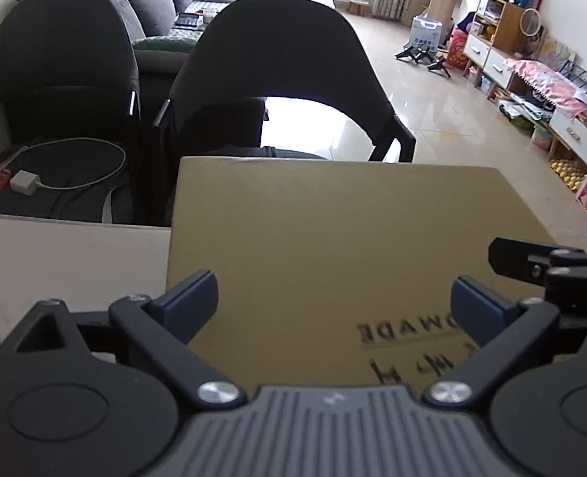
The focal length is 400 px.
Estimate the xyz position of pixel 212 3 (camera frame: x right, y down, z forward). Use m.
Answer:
(-0.562, -1.471, 2.179)

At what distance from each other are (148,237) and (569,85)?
264.4 cm

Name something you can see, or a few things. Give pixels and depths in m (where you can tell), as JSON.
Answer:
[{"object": "white marble table", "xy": [13, 271], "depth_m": 0.284}, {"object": "tan cardboard box", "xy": [332, 239]}]

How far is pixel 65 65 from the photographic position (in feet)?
2.561

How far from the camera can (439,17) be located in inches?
130.15

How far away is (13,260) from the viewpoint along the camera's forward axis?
292 millimetres

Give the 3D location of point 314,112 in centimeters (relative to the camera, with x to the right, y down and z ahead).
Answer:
(11.0, -70.1, 212.9)

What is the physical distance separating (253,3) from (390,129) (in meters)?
0.412

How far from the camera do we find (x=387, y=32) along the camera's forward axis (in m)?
3.546

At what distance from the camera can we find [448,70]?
2.988 m

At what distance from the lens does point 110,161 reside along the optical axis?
88.0 cm

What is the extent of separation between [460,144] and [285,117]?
1016 mm

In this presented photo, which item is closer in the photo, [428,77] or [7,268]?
[7,268]

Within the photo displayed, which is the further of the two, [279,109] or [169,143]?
[279,109]

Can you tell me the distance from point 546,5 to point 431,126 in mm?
1484

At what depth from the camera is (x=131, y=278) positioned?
30.8 cm

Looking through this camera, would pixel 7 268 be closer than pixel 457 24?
Yes

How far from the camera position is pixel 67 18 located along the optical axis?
27.65 inches
